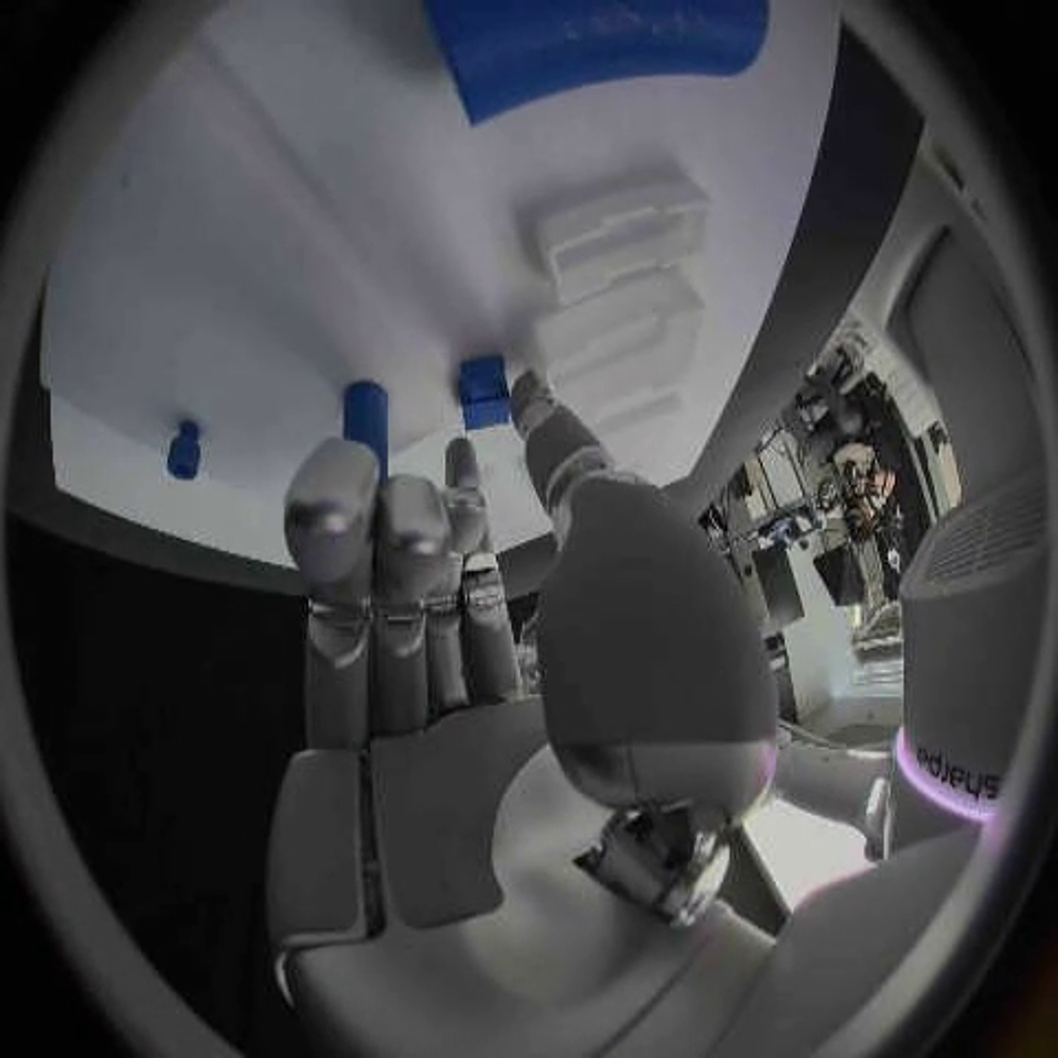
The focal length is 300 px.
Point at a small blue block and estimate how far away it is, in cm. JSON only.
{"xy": [486, 391], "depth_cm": 10.8}
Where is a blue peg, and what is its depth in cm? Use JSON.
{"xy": [364, 406], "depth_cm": 9.0}
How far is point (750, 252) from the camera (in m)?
0.085
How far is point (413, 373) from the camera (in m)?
0.106
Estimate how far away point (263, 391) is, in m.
0.082
